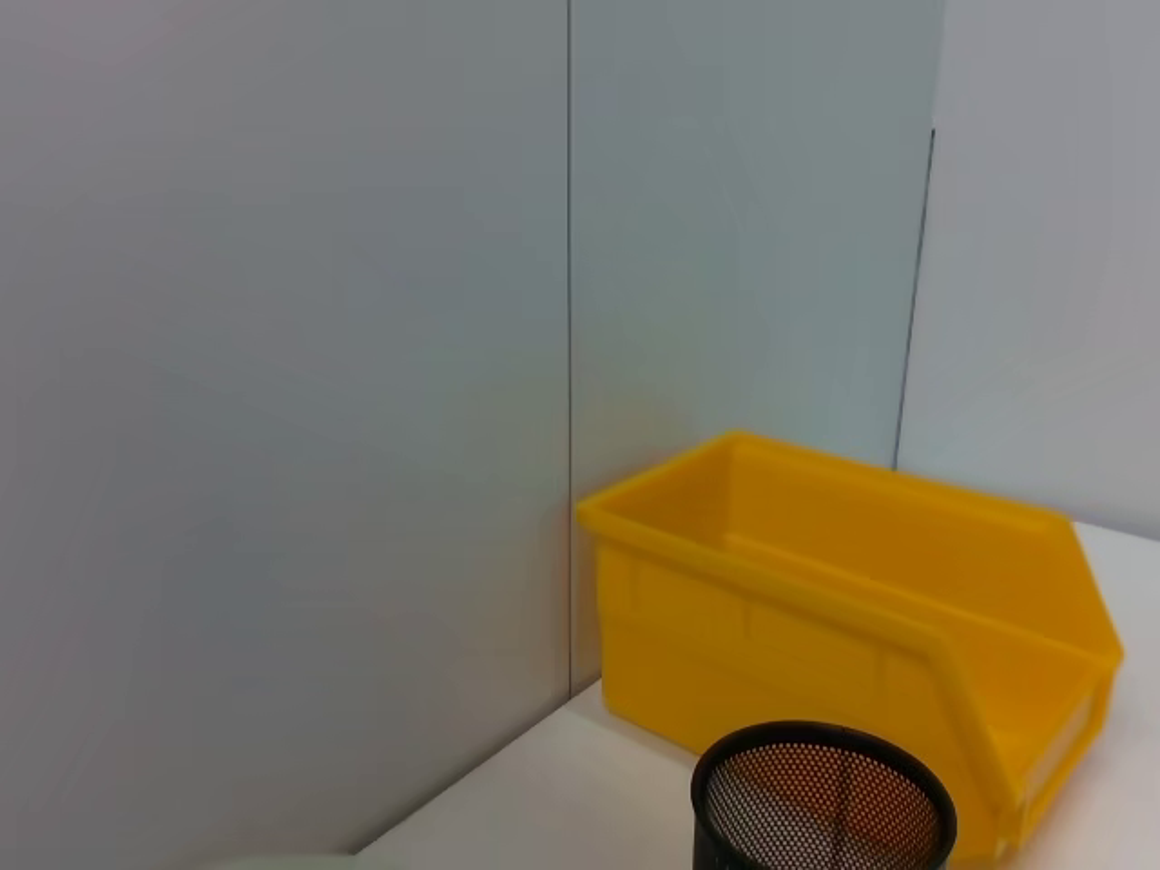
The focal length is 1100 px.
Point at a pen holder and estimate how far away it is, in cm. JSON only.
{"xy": [825, 798], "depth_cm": 39.8}
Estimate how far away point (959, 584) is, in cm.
54.9
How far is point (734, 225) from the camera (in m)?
0.62
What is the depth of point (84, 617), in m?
0.36
